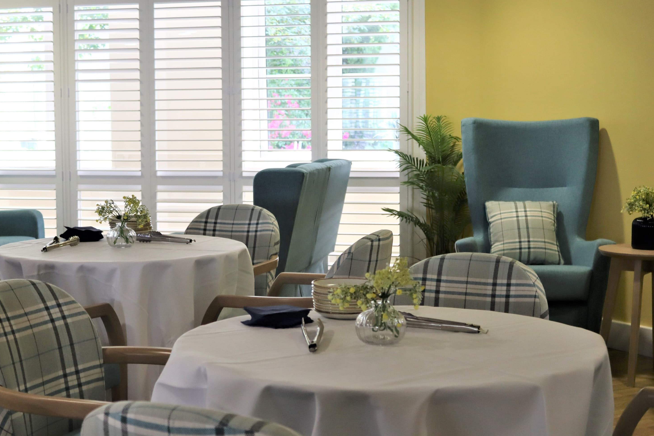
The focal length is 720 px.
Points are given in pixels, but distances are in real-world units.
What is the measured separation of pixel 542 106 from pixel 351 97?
4.87 feet

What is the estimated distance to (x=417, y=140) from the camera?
5.71 meters

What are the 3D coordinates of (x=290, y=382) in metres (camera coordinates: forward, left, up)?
(1.41, 0.07, -0.32)

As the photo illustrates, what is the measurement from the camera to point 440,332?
1809 millimetres

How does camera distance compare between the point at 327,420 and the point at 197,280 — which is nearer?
the point at 327,420

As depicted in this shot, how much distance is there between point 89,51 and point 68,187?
1.20 metres

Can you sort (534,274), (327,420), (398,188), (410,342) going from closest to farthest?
(327,420) → (410,342) → (534,274) → (398,188)

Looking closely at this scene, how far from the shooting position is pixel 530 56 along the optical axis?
5409 millimetres

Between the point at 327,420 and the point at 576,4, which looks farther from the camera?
the point at 576,4

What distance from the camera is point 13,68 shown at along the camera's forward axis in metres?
6.18

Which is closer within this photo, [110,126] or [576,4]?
[576,4]

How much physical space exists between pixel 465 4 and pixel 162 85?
259cm

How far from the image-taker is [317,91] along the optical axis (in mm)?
5921

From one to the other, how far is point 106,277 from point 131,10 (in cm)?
390

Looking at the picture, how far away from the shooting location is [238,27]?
19.6ft

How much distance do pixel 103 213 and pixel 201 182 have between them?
291 centimetres

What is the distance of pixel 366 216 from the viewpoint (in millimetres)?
5974

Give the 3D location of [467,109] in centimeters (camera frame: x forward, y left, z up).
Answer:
(592, -114, 89)

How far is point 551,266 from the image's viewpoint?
14.3 feet

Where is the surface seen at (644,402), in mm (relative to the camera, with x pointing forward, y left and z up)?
(1708, -732, -426)

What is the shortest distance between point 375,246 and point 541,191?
247 centimetres

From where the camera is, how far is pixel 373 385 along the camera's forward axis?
54.6 inches

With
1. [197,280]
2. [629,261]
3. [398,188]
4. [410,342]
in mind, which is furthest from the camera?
[398,188]
